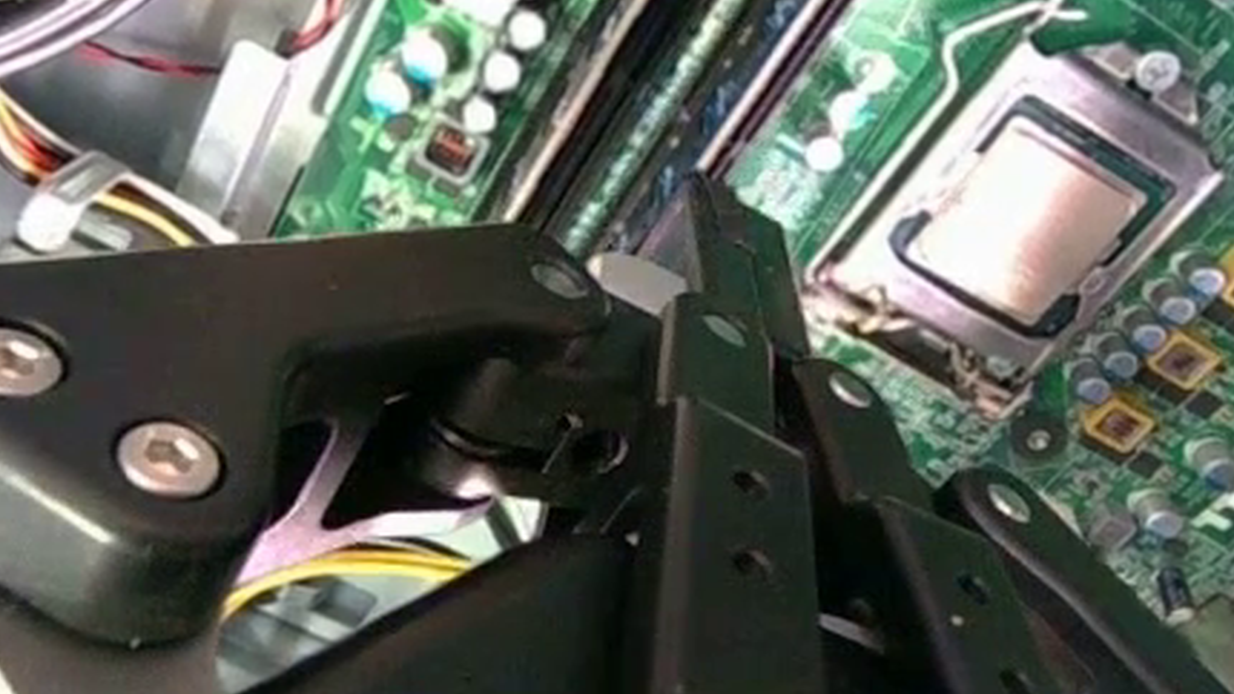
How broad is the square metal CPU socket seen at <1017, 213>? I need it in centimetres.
Approximately 6.4 cm
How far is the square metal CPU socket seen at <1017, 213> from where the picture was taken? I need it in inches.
Approximately 8.0 in
